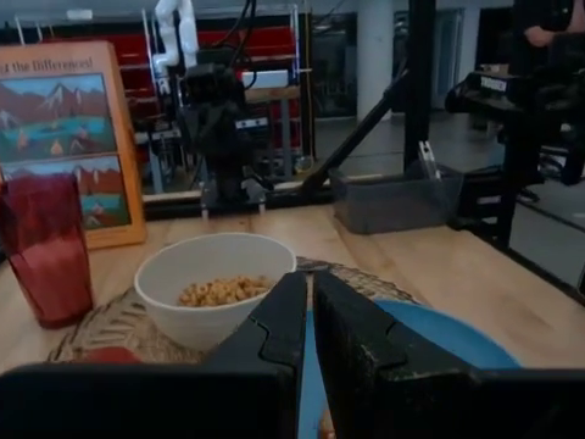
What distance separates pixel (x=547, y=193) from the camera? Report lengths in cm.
Its depth is about 362.4cm.
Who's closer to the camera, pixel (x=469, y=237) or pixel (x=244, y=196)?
Going with pixel (x=469, y=237).
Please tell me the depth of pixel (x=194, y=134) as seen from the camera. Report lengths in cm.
I'd estimate 53.1cm.
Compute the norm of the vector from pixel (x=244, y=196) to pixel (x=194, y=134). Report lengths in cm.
I get 24.9cm.
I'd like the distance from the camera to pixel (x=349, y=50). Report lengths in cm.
Its depth is about 533.5cm.
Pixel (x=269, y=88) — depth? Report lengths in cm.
About 274.2cm from the camera.
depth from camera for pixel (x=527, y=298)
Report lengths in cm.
Roughly 44.2cm.
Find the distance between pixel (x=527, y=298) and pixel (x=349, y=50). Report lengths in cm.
They're about 545.3cm apart.
